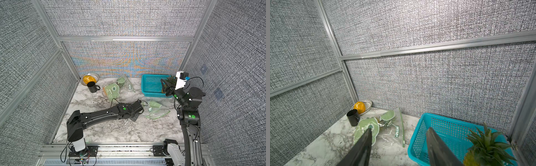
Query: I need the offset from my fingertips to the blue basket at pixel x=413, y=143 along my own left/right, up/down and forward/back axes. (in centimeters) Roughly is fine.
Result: 7 right, then 36 down, then 21 forward
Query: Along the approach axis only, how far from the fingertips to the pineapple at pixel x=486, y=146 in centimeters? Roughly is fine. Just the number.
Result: 11
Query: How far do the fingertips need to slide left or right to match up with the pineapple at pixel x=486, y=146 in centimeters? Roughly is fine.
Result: 26 right
